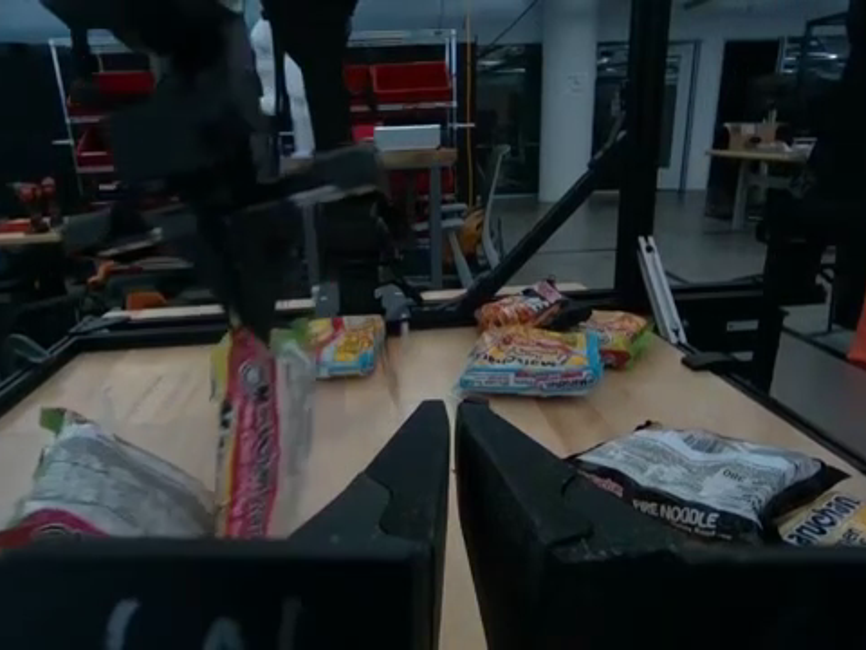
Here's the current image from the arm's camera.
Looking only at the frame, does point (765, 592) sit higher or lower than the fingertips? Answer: lower
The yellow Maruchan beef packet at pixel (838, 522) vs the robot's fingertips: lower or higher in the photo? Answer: lower
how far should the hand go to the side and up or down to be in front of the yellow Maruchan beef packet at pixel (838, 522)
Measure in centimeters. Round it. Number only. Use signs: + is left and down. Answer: [-24, 16]
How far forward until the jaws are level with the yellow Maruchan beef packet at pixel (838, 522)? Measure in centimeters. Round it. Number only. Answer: 18
